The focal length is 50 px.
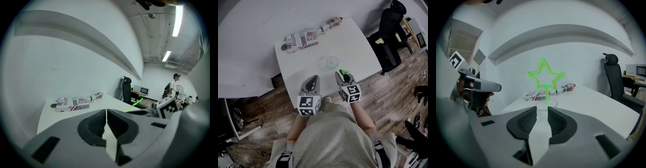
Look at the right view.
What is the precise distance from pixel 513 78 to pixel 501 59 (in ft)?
1.436

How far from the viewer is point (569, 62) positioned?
0.523 metres

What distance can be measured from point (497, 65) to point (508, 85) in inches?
17.95

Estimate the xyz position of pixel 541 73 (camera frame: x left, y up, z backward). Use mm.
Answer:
(-6, 121, -593)

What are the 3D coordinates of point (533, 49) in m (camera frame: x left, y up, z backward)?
(0.101, 0.433, -0.577)

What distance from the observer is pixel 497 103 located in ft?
2.700

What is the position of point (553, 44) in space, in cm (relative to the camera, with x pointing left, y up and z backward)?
(-15.5, 48.8, -52.4)

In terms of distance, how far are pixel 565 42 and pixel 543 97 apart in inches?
28.25

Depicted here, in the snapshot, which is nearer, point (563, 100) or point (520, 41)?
point (563, 100)

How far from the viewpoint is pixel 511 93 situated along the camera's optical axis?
0.719 metres

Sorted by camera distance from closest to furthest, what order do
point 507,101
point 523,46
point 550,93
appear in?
1. point 550,93
2. point 523,46
3. point 507,101

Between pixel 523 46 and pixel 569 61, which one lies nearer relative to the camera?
pixel 569 61

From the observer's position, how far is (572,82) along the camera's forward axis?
545 mm

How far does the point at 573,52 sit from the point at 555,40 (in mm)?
285

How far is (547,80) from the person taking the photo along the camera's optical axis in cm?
59.3

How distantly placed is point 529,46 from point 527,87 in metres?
0.576

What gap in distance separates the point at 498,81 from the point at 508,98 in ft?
1.182

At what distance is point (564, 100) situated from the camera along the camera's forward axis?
338mm

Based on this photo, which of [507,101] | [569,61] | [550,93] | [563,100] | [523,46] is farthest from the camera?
[507,101]

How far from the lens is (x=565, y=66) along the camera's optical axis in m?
0.537

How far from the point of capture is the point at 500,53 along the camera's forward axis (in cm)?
63.1

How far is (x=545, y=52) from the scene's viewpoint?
55.6 cm

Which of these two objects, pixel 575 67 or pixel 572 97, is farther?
pixel 575 67
